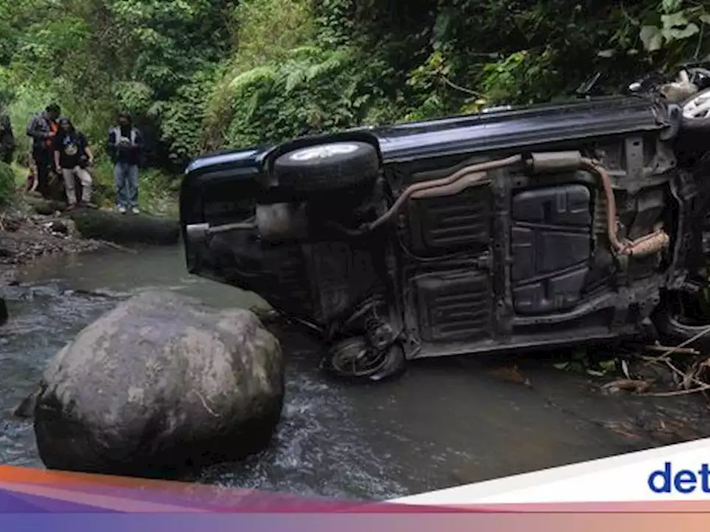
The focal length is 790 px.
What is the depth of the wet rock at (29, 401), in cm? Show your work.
Edge pixels: (37, 387), (25, 419)
Real span: about 16.3 cm
Span in the image = sqrt((37 - 25)^2 + (419 - 387)^2) = 34 px
Distance from the camera = focal length * real span / span in the image = 790 * 16.3 / 34 = 378.7 cm
